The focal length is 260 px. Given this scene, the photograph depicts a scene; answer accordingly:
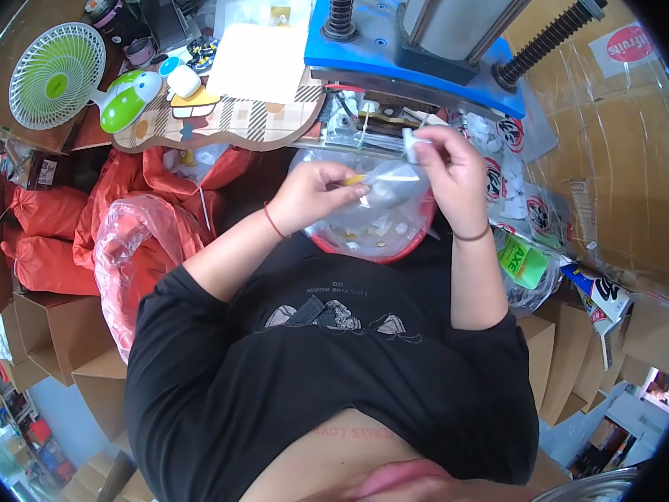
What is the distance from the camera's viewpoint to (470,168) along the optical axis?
228 mm

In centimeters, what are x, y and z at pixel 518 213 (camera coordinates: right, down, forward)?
(35.3, -7.0, 39.5)

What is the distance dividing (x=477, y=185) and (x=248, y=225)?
0.907 feet

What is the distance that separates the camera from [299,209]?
0.971ft

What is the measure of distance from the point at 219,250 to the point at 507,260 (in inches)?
21.39

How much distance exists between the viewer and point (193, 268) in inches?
12.21

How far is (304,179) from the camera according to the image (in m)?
0.298

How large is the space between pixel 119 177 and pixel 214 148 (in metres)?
0.336

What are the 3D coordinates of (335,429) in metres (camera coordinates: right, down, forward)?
(0.004, 0.157, 0.187)

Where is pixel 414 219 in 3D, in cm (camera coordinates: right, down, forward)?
(19.3, -7.4, 59.8)

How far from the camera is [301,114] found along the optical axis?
40.2 cm

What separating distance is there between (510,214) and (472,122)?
0.185m

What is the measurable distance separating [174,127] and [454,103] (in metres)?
0.485

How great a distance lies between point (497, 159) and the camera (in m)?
0.404

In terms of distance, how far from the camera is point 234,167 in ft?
1.794

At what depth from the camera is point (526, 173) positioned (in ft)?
1.063

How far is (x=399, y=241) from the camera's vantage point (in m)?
0.652

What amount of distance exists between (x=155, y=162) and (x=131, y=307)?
35.9 centimetres
